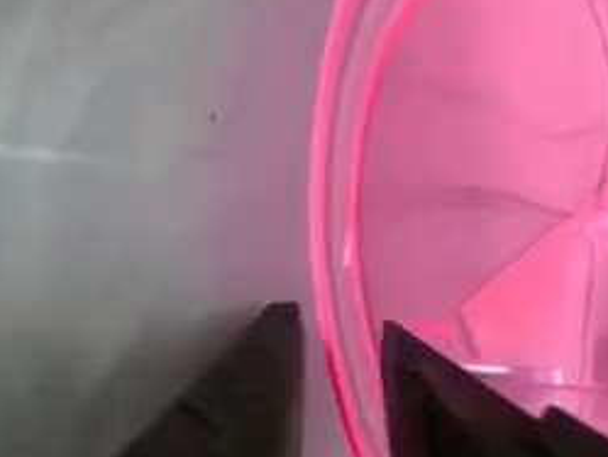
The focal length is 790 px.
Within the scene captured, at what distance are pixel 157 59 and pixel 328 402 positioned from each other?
54mm

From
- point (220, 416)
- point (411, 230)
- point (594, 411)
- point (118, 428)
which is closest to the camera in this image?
point (220, 416)

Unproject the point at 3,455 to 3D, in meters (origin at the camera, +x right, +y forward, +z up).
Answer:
(-0.033, 0.086, -0.025)

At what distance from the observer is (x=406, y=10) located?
0.438 ft

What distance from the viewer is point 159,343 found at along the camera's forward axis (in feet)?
0.321

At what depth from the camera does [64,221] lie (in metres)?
0.090

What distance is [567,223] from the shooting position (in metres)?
0.157

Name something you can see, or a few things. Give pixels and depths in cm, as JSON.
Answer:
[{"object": "pink plate", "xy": [589, 169], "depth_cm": 16.3}]

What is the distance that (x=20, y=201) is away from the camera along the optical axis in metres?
0.088

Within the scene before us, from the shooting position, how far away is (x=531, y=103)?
154mm

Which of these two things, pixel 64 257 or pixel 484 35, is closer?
pixel 64 257

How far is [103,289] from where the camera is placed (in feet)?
0.306

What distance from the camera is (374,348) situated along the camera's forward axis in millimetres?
122

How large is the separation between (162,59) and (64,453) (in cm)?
4.9

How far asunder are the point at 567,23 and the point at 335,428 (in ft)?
0.323

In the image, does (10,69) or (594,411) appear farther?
(594,411)

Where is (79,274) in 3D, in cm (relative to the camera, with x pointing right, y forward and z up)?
(-2.6, 9.1, -0.5)
